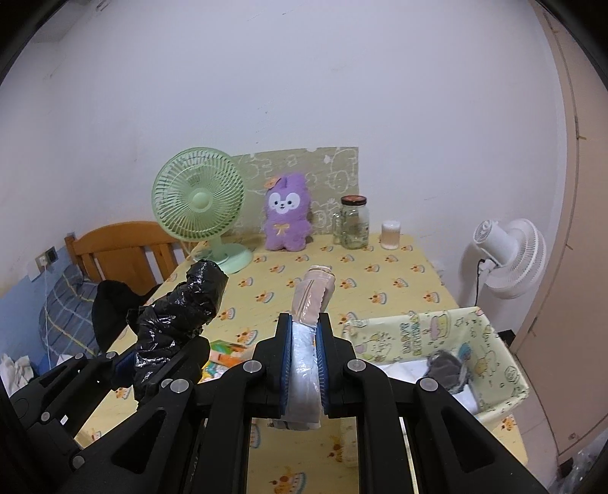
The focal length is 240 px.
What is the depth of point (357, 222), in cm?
62.0
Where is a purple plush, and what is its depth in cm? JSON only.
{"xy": [287, 215], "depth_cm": 63.8}
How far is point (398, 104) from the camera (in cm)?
54.6
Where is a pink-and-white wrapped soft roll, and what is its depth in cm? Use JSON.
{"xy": [310, 304], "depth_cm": 11.7}
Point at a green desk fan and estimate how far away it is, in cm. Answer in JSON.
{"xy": [200, 201], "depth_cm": 44.6}
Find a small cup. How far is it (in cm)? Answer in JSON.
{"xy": [391, 235], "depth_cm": 61.9}
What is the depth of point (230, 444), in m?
0.044
